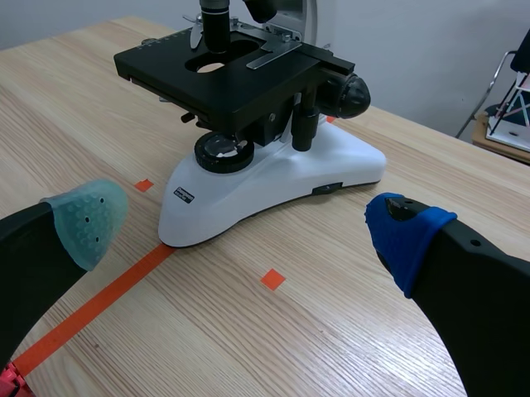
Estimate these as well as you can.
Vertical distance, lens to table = 307 millimeters
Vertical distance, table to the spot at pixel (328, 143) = 57 millimeters
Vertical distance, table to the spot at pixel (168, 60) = 185 millimeters
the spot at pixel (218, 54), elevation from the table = 182 millimeters
